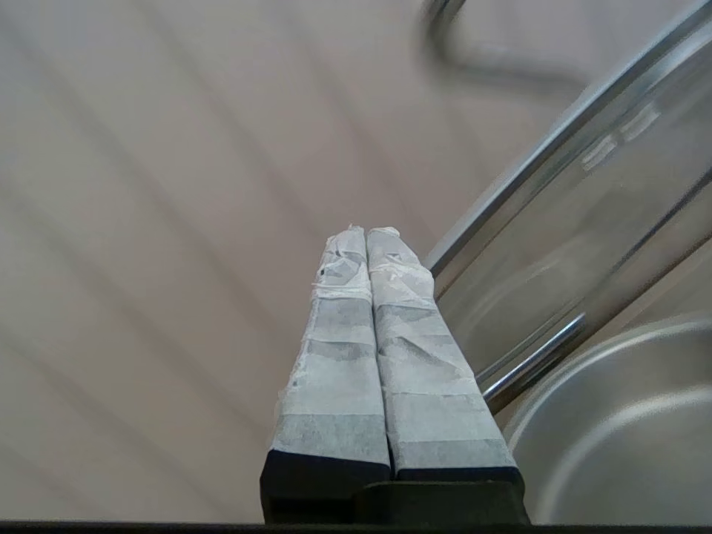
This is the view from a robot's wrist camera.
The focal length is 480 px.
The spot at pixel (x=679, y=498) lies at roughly 0.39 m from the camera.
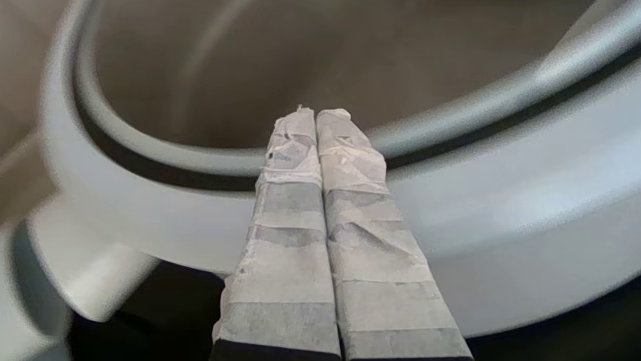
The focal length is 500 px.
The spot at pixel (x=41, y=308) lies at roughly 0.21 m from the camera.
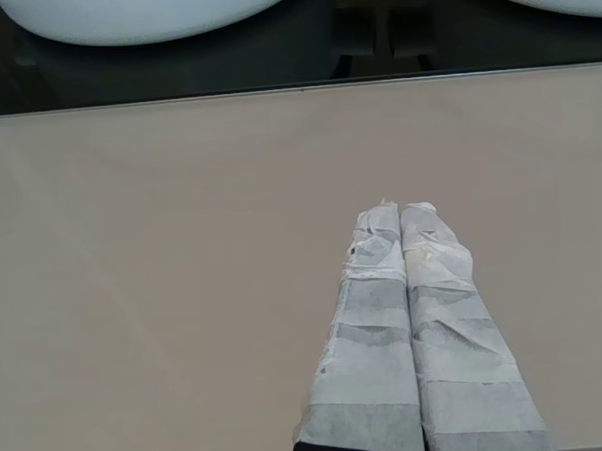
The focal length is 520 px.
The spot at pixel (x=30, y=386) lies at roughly 0.26 m from the camera.
